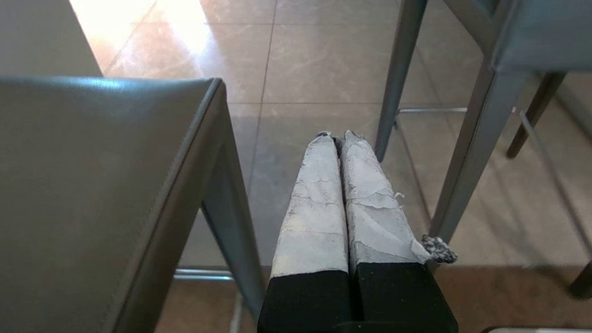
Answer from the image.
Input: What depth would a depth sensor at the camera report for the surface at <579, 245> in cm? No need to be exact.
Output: 86
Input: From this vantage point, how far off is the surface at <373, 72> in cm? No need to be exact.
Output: 139
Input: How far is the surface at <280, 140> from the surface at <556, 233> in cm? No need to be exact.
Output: 78
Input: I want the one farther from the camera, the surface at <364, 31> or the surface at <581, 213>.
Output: surface at <364, 31>
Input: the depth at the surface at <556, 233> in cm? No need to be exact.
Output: 88
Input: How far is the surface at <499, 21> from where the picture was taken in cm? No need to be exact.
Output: 38
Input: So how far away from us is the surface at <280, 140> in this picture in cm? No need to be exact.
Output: 114
